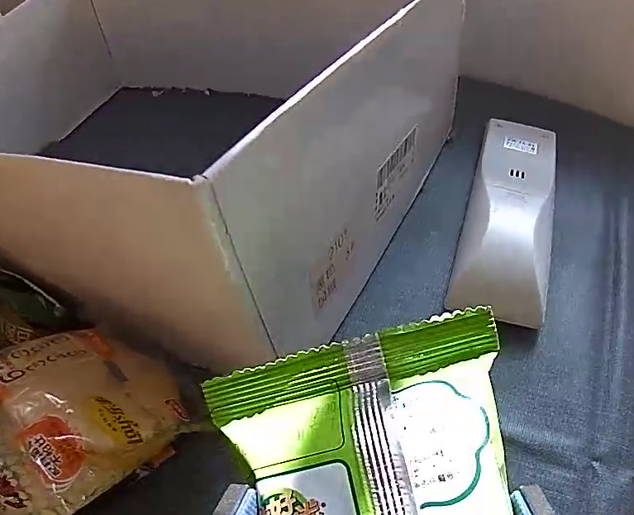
Q: Say how far the surface at (220, 405) is from the surface at (624, 136). Reply in plain English.
A: The Euclidean distance from the surface at (220, 405) to the surface at (624, 136) measures 0.32 meters.
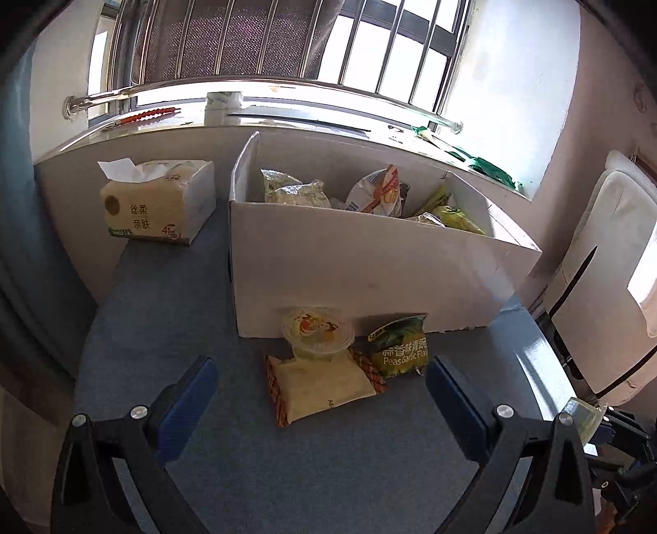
Q: Say how far the surface at (261, 258) is from the surface at (278, 324). Reply in plain English.
A: The Euclidean distance from the surface at (261, 258) to the surface at (278, 324) measures 0.07 meters.
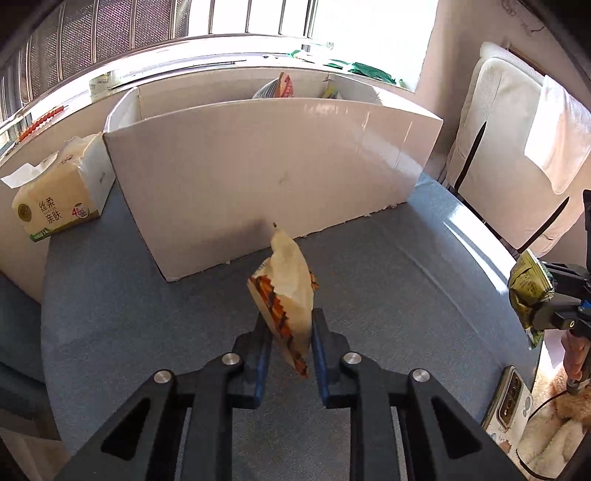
Q: Say how far the surface at (344, 137) is from the surface at (357, 312). Reply in plain English.
A: The Euclidean distance from the surface at (344, 137) to the surface at (357, 312) measures 0.12 meters.
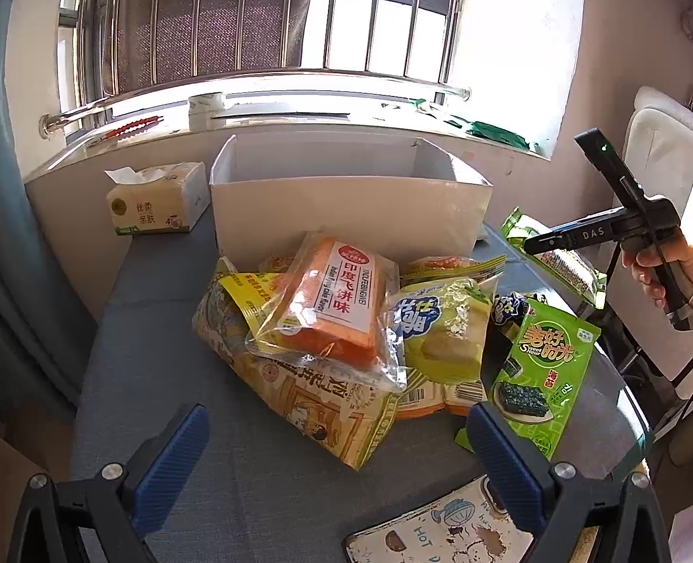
Q: Say how far the surface at (331, 66) is from the surface at (273, 427). Reply in plain English.
A: The Euclidean distance from the surface at (331, 66) to the surface at (273, 427) measures 0.95 meters.
